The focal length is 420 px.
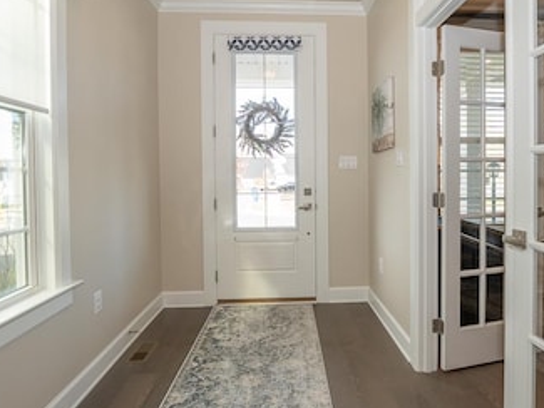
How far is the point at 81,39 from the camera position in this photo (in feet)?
7.62

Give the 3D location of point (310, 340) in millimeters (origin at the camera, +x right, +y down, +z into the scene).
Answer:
(283, 948, 2968)

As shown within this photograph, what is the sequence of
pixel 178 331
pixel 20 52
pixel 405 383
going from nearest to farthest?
pixel 20 52 → pixel 405 383 → pixel 178 331

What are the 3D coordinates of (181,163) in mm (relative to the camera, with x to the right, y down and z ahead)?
(-787, -373, 3810)

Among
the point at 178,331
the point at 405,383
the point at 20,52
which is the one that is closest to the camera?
the point at 20,52

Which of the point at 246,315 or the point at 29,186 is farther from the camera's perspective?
the point at 246,315

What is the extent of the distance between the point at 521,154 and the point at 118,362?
8.33ft

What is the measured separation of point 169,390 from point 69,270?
832 millimetres

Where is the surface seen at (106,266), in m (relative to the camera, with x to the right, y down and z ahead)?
(-0.99, 0.38, 2.67)

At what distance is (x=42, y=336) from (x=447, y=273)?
2.09m

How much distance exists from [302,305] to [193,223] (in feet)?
3.99

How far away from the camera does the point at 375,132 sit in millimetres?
3360

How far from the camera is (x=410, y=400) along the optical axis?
215 centimetres

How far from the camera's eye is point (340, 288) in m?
3.83

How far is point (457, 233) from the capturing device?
7.84 feet

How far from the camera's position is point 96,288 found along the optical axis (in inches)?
99.8

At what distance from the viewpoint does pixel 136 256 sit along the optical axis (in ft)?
10.5

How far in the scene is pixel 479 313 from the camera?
8.03 feet

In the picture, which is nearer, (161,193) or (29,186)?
(29,186)

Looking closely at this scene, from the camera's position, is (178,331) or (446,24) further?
(178,331)

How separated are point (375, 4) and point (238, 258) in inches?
97.6

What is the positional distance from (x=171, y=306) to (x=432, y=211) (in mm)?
2485

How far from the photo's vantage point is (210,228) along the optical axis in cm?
384
